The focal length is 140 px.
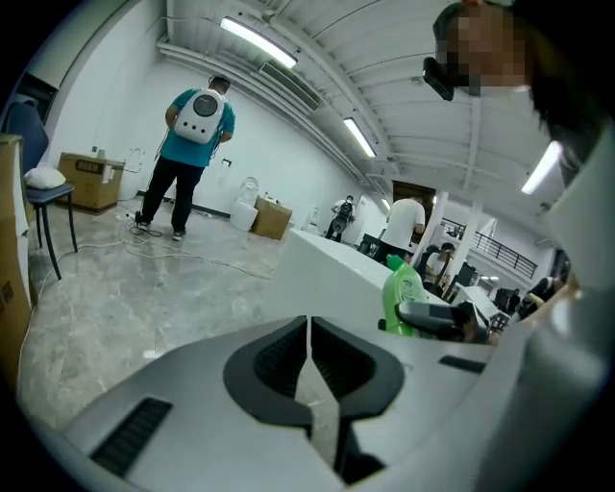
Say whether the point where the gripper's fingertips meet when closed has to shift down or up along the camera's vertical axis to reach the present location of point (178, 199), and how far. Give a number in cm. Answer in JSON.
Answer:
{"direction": "up", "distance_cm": 49.5}

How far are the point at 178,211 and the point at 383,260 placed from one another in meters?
2.584

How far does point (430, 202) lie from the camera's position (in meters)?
3.292

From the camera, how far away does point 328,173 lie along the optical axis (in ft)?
13.076

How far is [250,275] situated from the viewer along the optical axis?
1265mm

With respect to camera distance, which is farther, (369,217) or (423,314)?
(369,217)

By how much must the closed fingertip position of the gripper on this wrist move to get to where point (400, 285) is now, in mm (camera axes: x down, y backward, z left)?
(9, -85, -135)

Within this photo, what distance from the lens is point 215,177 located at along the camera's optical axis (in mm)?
2439

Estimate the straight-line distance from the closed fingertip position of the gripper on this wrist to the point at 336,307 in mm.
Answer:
477

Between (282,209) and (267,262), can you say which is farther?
(282,209)

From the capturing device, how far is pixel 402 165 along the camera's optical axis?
3.167 meters

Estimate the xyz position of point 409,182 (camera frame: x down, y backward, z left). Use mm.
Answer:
(-1692, -3236, -2777)

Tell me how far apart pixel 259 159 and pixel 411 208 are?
2.978 m

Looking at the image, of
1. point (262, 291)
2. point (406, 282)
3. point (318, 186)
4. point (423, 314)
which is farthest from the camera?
point (318, 186)

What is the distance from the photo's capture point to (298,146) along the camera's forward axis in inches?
124.52

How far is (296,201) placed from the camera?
3.750 metres

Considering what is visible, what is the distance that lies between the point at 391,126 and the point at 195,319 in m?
3.773

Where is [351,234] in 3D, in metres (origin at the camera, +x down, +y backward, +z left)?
(-0.404, -5.658, -1.800)

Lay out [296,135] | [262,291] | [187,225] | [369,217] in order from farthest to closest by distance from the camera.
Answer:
[369,217] > [296,135] > [187,225] > [262,291]

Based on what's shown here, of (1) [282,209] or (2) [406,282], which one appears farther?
(1) [282,209]

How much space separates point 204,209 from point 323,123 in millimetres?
3357

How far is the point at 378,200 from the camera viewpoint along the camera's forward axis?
5.751 m

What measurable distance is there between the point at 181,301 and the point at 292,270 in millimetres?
671

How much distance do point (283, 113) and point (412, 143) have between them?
2814 millimetres

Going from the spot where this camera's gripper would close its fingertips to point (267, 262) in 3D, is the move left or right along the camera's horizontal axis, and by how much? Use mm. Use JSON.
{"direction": "left", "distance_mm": 469}

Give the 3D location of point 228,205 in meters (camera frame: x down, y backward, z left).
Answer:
(-0.850, -2.820, 1.659)

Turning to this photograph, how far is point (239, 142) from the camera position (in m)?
2.415
